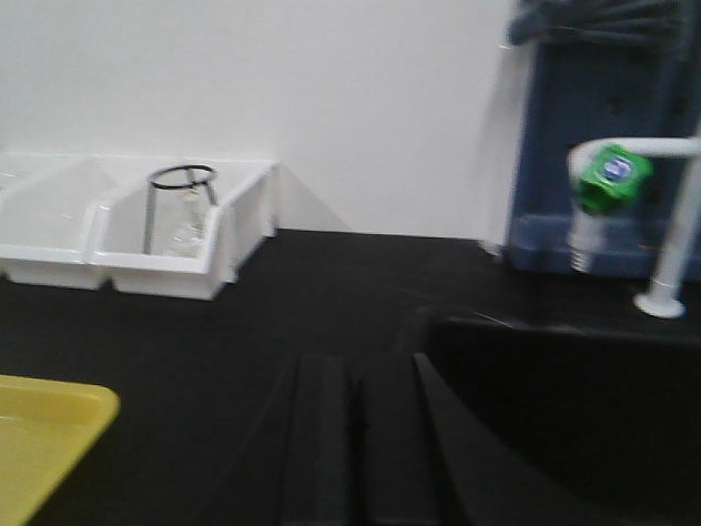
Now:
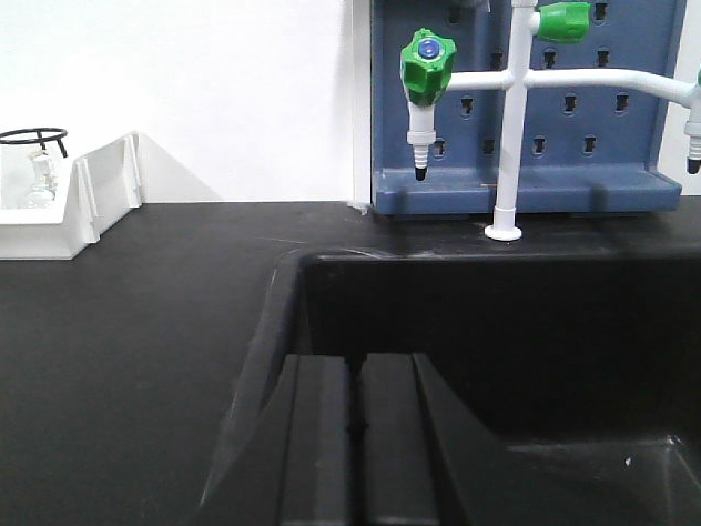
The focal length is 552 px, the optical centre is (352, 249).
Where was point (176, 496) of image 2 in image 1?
out of view
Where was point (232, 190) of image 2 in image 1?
[362, 221]
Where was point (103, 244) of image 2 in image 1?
[241, 284]
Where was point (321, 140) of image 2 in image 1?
[457, 177]
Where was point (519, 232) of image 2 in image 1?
[682, 308]
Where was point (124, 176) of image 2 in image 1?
[262, 208]
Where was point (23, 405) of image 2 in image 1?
[172, 489]
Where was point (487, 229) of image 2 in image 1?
[640, 299]
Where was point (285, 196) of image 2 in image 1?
[415, 231]
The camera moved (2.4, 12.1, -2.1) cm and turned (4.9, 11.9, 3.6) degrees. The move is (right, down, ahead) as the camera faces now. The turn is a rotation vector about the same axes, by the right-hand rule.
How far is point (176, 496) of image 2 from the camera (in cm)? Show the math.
In image 1: out of view, so can't triangulate
Estimated depth ≈ 32.3 cm
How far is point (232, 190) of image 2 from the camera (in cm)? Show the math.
In image 1: (362, 221)
Lens distortion: small
Corrected for the turn = (362, 221) rotated by (-4.9, -11.9, -3.6) degrees = (246, 271)
Parallax in y = 271 - 190 = 81 px
Pixels from centre = 271 - 249 = 22 px
Depth = (focal length · move down - pixels from centre · move ahead) / parallax = (552 · 12.1 - 22 · (-2.1)) / 81 = (6679.2 - (-46.2)) / 81 = 6725.4 / 81 = 83.0 cm
